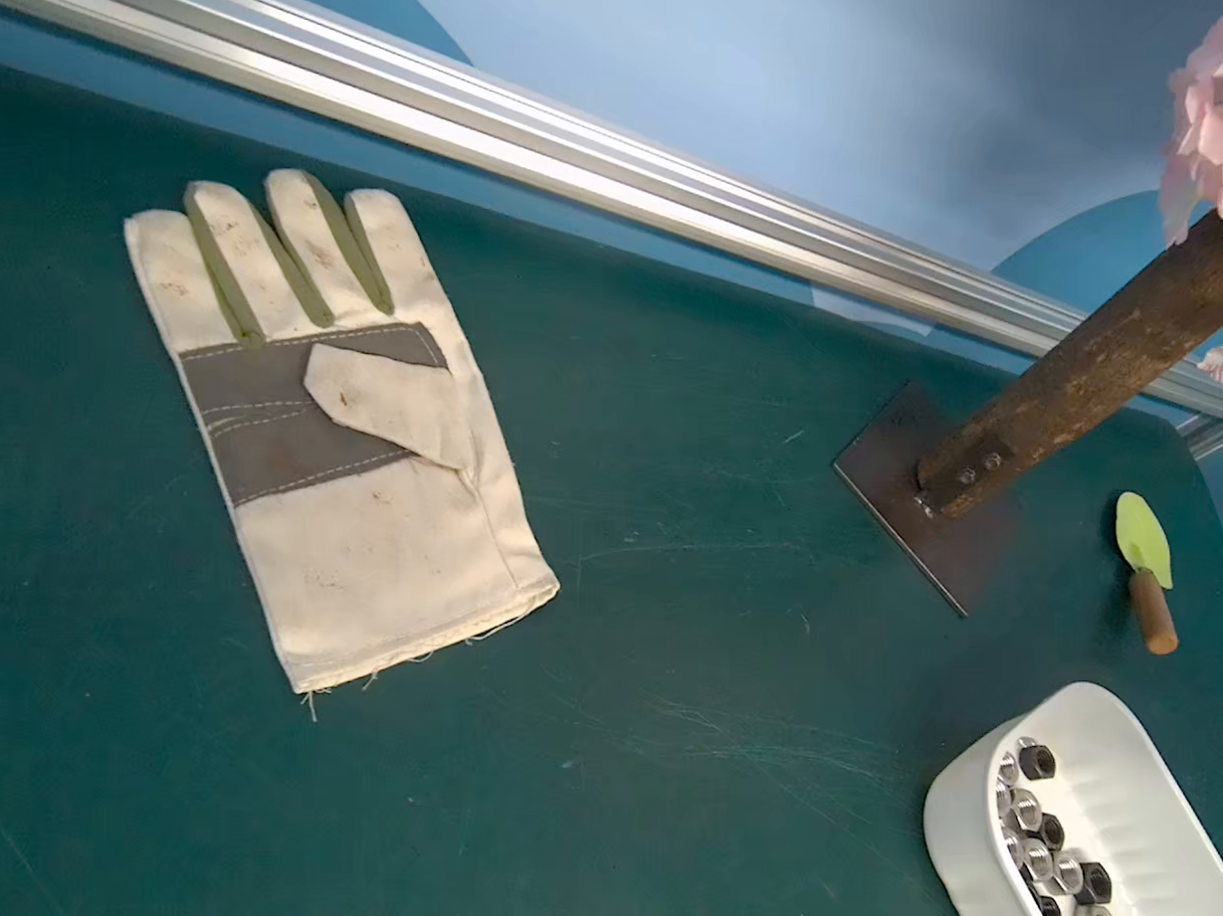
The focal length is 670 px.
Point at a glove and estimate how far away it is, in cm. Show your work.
Position in the image: (309, 324)
Edge pixels: (272, 226), (430, 650)
Size in the image = √((430 − 272)² + (650 − 226)²) = 452 px
Real size ≈ 22.2 cm
Depth = focal length × real size ÷ size in the image = 670 × 22.2 ÷ 452 = 32.9 cm
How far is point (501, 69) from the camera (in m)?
0.365
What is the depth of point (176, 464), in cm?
29.0
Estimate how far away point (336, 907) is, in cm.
25.8
